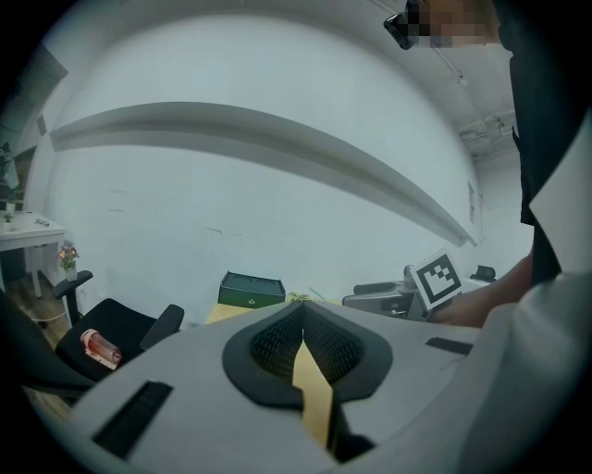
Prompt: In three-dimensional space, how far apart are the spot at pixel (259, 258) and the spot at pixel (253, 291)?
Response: ~167 millimeters.

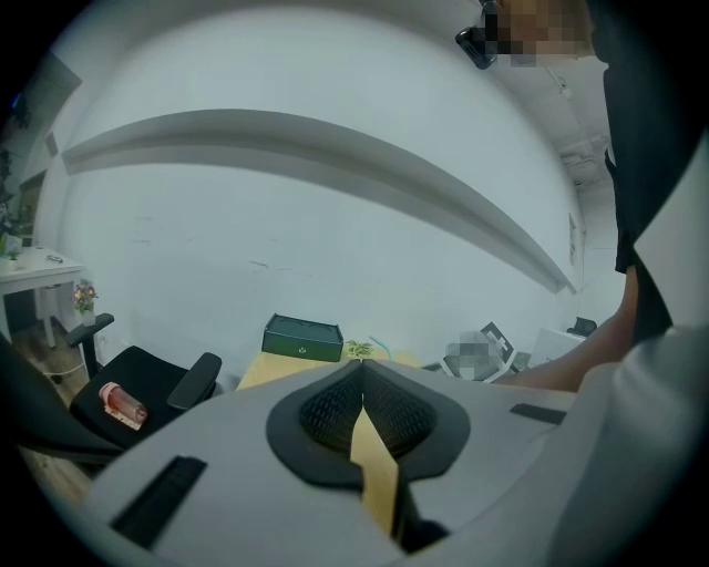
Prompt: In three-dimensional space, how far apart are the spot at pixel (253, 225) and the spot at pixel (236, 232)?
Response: ~68 millimeters.

